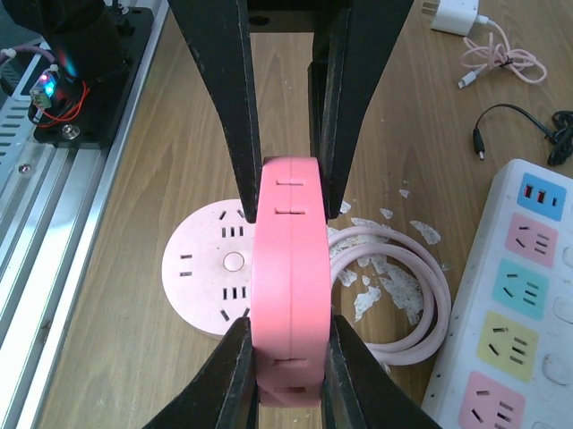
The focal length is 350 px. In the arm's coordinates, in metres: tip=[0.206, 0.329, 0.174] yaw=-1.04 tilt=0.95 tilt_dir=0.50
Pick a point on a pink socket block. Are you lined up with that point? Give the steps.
Pink socket block: at (291, 263)
Where the gripper would land, going straight down: (289, 336)
Gap right in the image ≈ 0.000 m
Gap up in the image ≈ 0.009 m
Image right, in the arm's axes = (cos(yaw), sin(yaw)) = (cos(-1.04), sin(-1.04)) = (0.506, -0.862)
Image up, in the arm's axes = (-sin(yaw), cos(yaw)) = (0.862, 0.506)
Move = gap right × image right + gap up × image up = 0.000 × (0.506, -0.862) + 0.009 × (0.862, 0.506) = (0.008, 0.005) m
Goal = tip + move = (0.206, 0.329) + (0.008, 0.005) = (0.214, 0.334) m
Distance to move = √(0.008² + 0.005²) = 0.009 m
Lined up (within 0.02 m)? 0.009 < 0.02, so yes
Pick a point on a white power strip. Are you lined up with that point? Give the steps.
White power strip: at (502, 375)
Where the gripper would land, going straight down: (289, 336)
Gap right in the image ≈ 0.137 m
Gap up in the image ≈ -0.004 m
Image right, in the arm's axes = (cos(yaw), sin(yaw)) = (cos(-1.04), sin(-1.04)) = (0.506, -0.862)
Image up, in the arm's axes = (-sin(yaw), cos(yaw)) = (0.862, 0.506)
Move = gap right × image right + gap up × image up = 0.137 × (0.506, -0.862) + (-0.004) × (0.862, 0.506) = (0.066, -0.120) m
Goal = tip + move = (0.206, 0.329) + (0.066, -0.120) = (0.272, 0.209) m
Distance to move = √(0.066² + (-0.120)²) = 0.137 m
Lined up (within 0.02 m)? 0.137 ≥ 0.02, so no
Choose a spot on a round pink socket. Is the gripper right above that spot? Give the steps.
Round pink socket: at (208, 256)
Where the gripper would land, going straight down: (289, 336)
Gap right in the image ≈ -0.051 m
Gap up in the image ≈ 0.075 m
Image right, in the arm's axes = (cos(yaw), sin(yaw)) = (cos(-1.04), sin(-1.04)) = (0.506, -0.862)
Image up, in the arm's axes = (-sin(yaw), cos(yaw)) = (0.862, 0.506)
Move = gap right × image right + gap up × image up = -0.051 × (0.506, -0.862) + 0.075 × (0.862, 0.506) = (0.039, 0.082) m
Goal = tip + move = (0.206, 0.329) + (0.039, 0.082) = (0.245, 0.411) m
Distance to move = √(0.039² + 0.082²) = 0.091 m
Lined up (within 0.02 m)? 0.091 ≥ 0.02, so no
